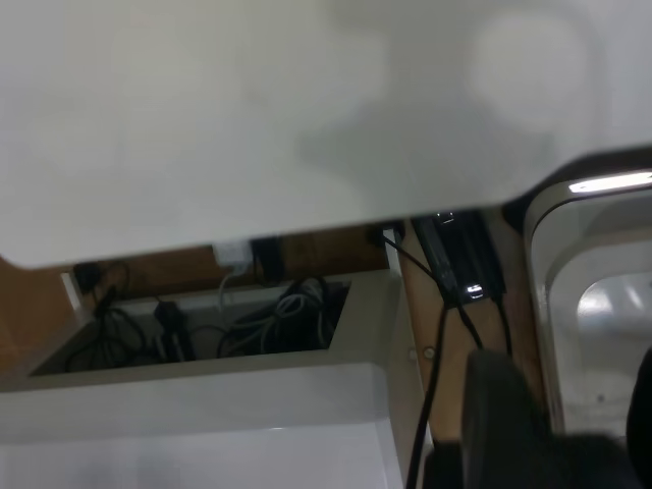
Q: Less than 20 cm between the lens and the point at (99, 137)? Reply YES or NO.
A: NO.
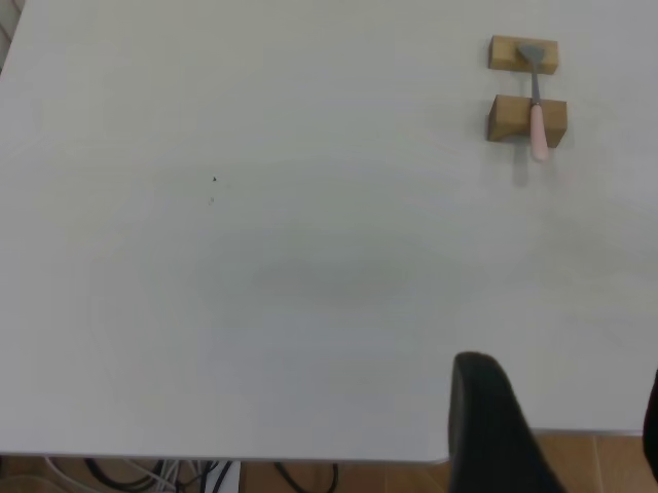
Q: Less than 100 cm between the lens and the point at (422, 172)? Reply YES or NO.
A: YES.
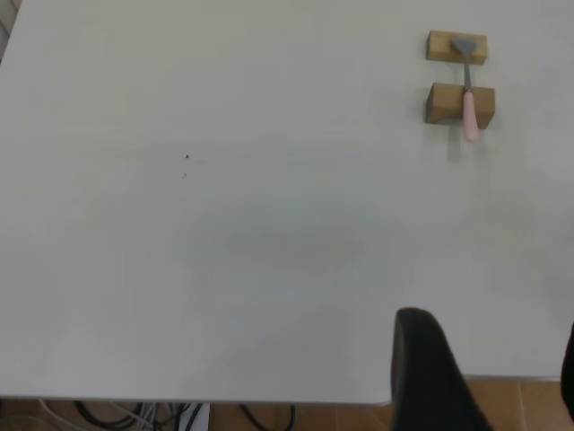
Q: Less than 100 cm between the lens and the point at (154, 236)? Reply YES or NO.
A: YES.
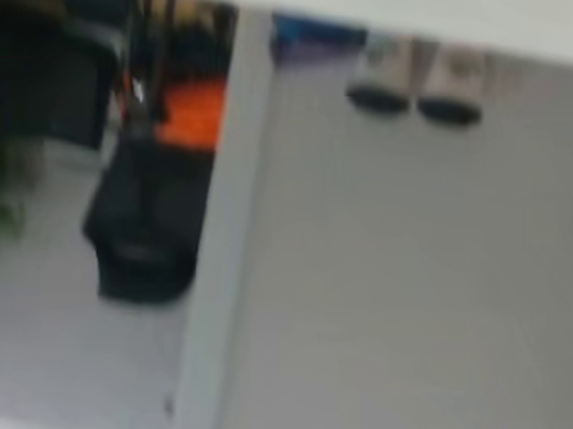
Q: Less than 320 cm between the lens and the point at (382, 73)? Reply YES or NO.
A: YES.
